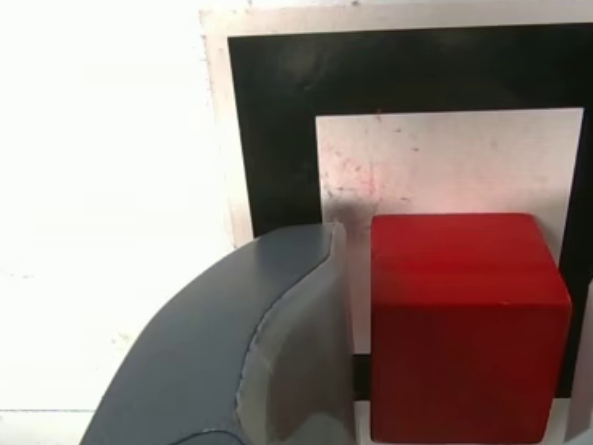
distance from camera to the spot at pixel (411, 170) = 153 mm
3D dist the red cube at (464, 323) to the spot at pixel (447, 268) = 15 mm
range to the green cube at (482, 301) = green cube not visible
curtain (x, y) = no curtain in this image
